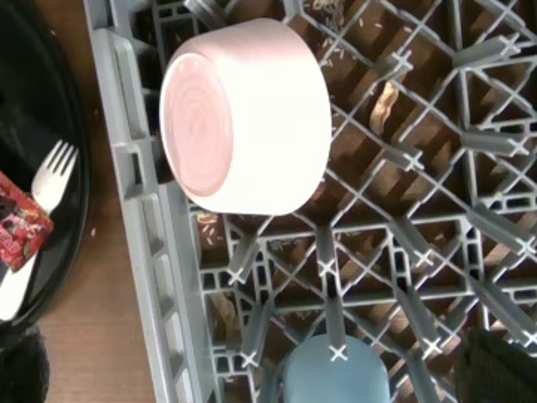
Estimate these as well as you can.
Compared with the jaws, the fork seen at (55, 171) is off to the left.
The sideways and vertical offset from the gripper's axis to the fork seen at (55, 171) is 15 centimeters to the left and 8 centimeters down.
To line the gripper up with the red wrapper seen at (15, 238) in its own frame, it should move 18 centimeters to the left and 13 centimeters down.
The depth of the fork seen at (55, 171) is 38 centimeters.
